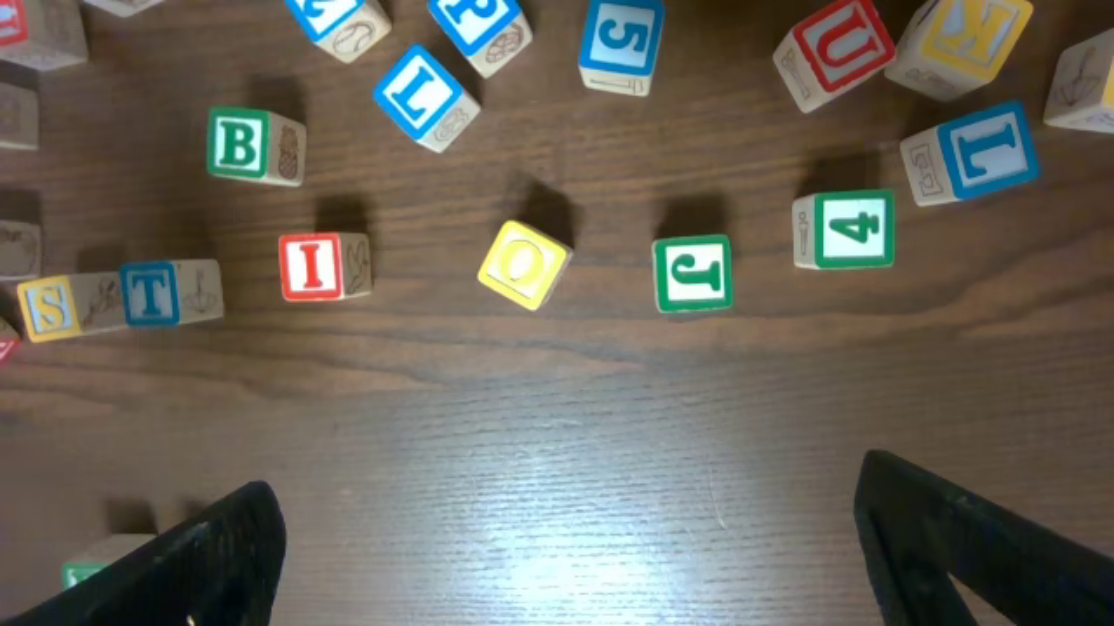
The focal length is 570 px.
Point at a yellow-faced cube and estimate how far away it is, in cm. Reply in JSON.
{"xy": [528, 258], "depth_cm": 23.7}
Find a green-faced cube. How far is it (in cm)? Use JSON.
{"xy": [845, 225], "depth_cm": 21.8}
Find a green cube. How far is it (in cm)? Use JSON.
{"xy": [256, 141], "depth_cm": 24.8}
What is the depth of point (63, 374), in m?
0.31
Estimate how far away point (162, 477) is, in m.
0.31
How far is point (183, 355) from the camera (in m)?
0.30
